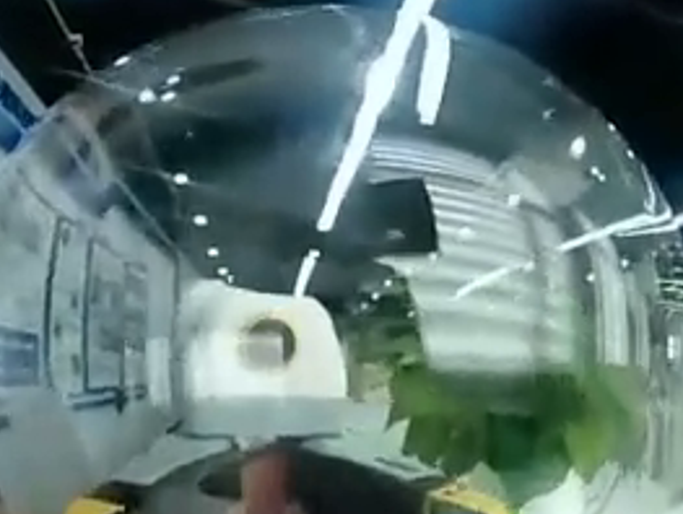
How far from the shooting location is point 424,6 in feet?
7.783

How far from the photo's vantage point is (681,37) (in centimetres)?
241.0

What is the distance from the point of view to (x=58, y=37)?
2.772 m

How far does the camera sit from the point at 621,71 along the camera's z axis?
2.847 metres

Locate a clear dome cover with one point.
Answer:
(312,414)

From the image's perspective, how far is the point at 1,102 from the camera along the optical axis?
235.1 centimetres

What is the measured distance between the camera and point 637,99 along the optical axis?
3.030m

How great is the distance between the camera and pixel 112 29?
111.50 inches
